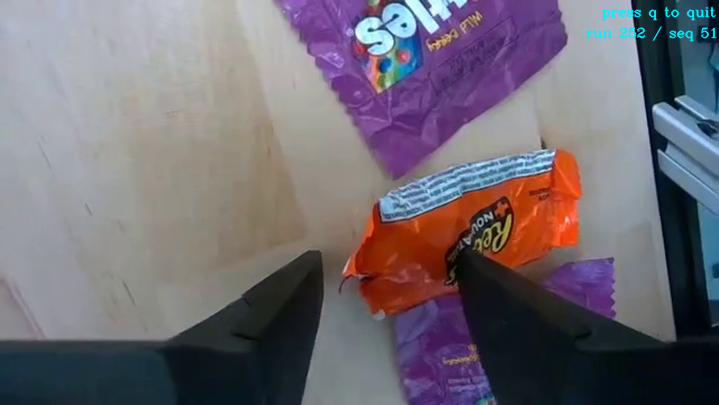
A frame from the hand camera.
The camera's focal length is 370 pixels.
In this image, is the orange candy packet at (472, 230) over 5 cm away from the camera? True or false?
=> true
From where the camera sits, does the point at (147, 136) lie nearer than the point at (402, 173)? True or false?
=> true
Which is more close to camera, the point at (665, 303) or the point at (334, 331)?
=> the point at (334, 331)
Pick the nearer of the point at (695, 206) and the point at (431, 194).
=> the point at (431, 194)
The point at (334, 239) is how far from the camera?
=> about 11.3 cm
